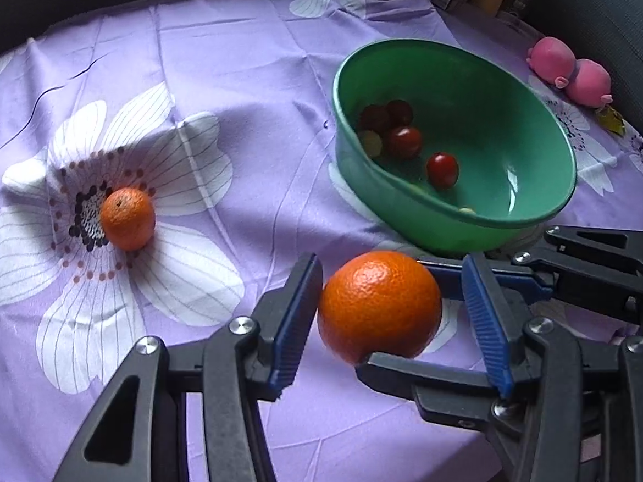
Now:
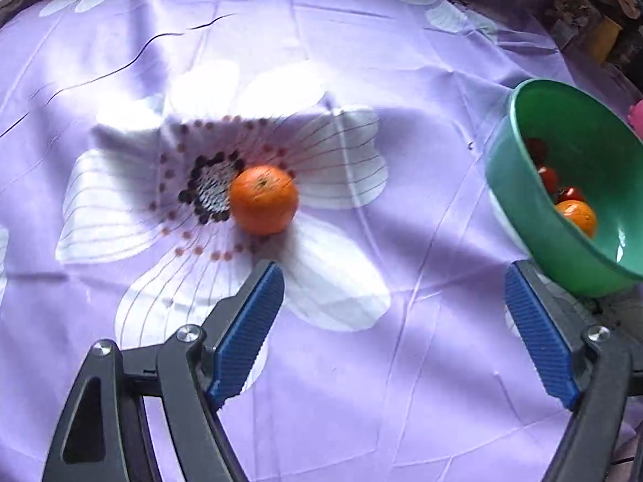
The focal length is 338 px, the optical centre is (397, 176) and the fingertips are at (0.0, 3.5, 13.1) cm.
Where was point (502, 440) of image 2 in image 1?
[378, 419]
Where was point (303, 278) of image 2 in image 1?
[169, 282]
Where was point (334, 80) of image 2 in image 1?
[184, 94]
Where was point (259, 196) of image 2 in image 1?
[116, 216]
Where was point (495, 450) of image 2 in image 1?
[371, 430]
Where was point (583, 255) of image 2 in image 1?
[430, 215]
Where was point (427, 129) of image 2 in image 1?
[264, 120]
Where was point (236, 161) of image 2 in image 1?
[106, 190]
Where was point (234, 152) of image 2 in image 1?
[103, 183]
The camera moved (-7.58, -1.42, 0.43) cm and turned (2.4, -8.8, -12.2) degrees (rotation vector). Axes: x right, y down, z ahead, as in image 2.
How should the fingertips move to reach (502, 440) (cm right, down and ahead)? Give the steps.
Same point in image 1: (378, 419)
Lens distortion: too large to triangulate
Depth ≈ 14.1 cm
Right of the camera ≈ 5.9 cm
Down from the camera ≈ 15.0 cm
From the fingertips = (right, down, depth) - fingertips = (5.9, 15.0, 14.1) - (0.0, 3.5, 13.1) = (5.9, 11.5, 1.0) cm
Between the fingers? no
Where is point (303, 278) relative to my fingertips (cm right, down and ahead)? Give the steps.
Same point in image 1: (169, 282)
Lens distortion: too large to triangulate
Depth ≈ 18.8 cm
Right of the camera ≈ -5.6 cm
Down from the camera ≈ 6.1 cm
From the fingertips = (right, down, depth) - fingertips = (-5.6, 6.1, 18.8) - (0.0, 3.5, 13.1) = (-5.6, 2.6, 5.7) cm
Between the fingers? no
